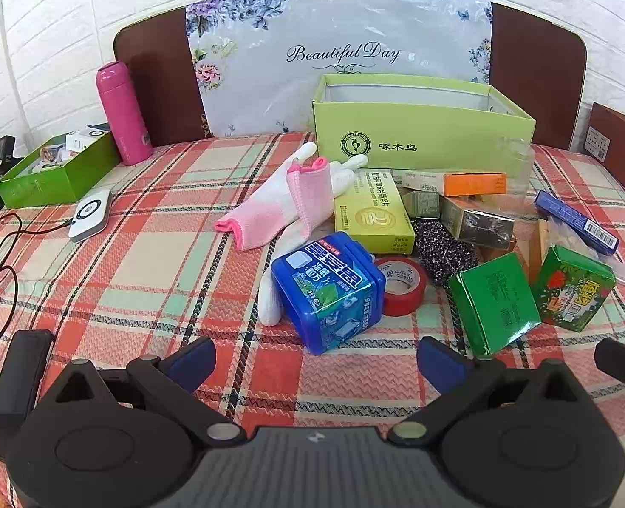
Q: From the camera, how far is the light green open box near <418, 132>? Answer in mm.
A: 340 millimeters
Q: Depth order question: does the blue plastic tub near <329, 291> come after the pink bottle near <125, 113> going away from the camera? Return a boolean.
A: false
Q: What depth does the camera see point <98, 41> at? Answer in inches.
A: 16.0 inches
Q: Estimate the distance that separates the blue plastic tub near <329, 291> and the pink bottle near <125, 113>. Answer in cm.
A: 50.5 centimeters
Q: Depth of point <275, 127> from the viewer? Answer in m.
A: 0.517 meters
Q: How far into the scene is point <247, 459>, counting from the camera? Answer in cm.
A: 5.0 centimeters
